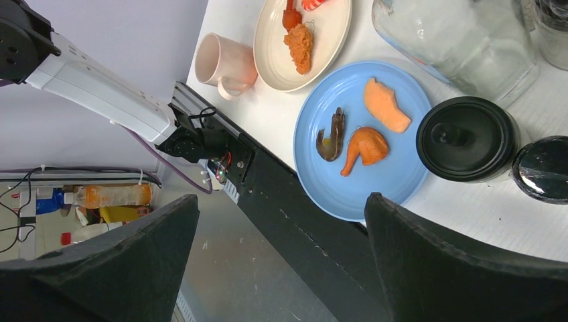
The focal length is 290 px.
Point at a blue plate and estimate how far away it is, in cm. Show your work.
Location: (393, 178)
Endpoints: (355, 220), (366, 61)
Apparent size = sqrt((366 - 355)^2 + (220 - 61)^2) = 159 px
Real size ≈ 19.9 cm
Depth = focal length * real size / apparent size = 290 * 19.9 / 159 = 36.3 cm
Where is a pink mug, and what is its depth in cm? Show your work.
Location: (226, 70)
Endpoints: (195, 57), (255, 79)
Apparent size = sqrt((255 - 195)^2 + (79 - 57)^2) = 64 px
Real size ≈ 11.9 cm
Depth = focal length * real size / apparent size = 290 * 11.9 / 64 = 53.9 cm
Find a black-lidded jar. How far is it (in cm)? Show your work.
Location: (472, 137)
Endpoints: (446, 179), (492, 103)
Apparent size = sqrt((492 - 446)^2 + (179 - 103)^2) = 89 px
Real size ≈ 5.9 cm
Depth = focal length * real size / apparent size = 290 * 5.9 / 89 = 19.2 cm
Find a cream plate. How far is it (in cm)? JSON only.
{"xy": [330, 17], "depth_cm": 42.1}
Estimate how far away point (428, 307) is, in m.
0.087
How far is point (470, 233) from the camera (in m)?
0.291
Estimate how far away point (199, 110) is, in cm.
69.3
